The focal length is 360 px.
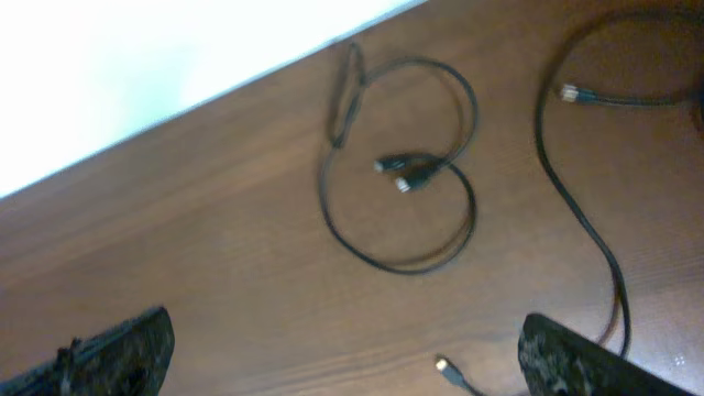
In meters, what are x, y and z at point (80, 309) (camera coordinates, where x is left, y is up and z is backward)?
(0.394, -0.165, -0.520)

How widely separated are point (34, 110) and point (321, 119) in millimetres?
356

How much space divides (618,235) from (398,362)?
27.0 cm

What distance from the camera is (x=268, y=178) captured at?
18.89 inches

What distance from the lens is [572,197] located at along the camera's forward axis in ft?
1.266

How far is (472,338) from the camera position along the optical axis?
38.7 centimetres

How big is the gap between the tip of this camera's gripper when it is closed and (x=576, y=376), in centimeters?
5.2

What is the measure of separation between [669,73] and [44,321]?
0.879 metres

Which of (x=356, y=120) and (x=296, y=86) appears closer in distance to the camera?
(x=356, y=120)

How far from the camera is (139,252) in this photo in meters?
0.512

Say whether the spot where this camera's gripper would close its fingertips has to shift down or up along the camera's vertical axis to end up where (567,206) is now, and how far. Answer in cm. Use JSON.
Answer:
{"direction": "up", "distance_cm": 2.6}

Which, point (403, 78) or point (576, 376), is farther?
point (403, 78)

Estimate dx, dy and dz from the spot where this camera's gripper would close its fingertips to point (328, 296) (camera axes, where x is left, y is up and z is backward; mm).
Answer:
(25, -85, -339)

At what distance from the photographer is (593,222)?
0.377m

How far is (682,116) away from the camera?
373mm

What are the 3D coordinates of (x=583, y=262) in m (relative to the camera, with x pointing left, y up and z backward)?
(-0.247, -0.068, -0.373)

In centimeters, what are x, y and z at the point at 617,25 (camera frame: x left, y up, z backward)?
(-30.7, 19.6, -40.4)

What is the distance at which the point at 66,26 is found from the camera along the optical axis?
35.1 cm

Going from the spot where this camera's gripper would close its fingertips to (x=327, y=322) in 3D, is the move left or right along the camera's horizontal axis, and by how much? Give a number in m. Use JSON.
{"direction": "left", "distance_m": 0.026}

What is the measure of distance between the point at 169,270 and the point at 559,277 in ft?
1.596

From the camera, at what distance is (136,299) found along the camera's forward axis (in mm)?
499

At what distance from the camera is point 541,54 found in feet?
1.376

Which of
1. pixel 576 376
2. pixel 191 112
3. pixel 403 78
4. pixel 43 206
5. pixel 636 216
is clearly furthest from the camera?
pixel 43 206

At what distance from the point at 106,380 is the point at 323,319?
378 mm

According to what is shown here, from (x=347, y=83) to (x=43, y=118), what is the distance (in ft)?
1.298

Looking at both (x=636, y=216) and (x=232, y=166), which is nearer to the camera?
(x=636, y=216)

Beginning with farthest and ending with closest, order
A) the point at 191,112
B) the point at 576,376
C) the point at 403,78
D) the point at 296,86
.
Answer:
1. the point at 191,112
2. the point at 296,86
3. the point at 403,78
4. the point at 576,376
